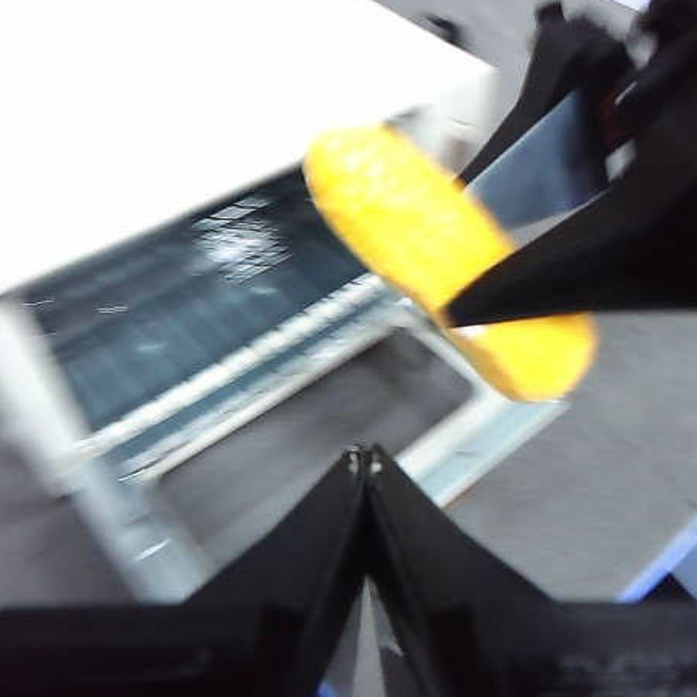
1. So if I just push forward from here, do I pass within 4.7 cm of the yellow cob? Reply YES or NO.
YES
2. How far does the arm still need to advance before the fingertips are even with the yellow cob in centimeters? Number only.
8.9
